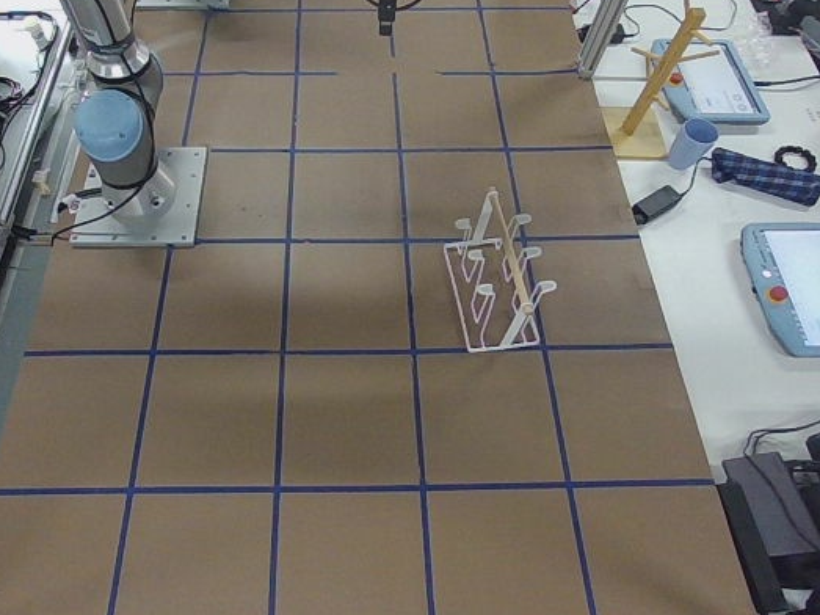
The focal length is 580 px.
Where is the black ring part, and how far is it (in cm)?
(811, 162), 135.3 cm
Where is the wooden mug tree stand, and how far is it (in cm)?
(631, 132), 139.7 cm
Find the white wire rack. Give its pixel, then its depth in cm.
(497, 295), 111.7 cm
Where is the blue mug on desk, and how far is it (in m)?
(695, 138), 1.296 m
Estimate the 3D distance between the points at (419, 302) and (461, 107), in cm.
52.3
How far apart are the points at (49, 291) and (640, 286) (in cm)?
114.7
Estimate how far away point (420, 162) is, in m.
1.277
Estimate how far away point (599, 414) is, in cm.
100.0
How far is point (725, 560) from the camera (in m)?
0.887
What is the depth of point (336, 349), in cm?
106.3
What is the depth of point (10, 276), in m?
2.068
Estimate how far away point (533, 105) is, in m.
1.358
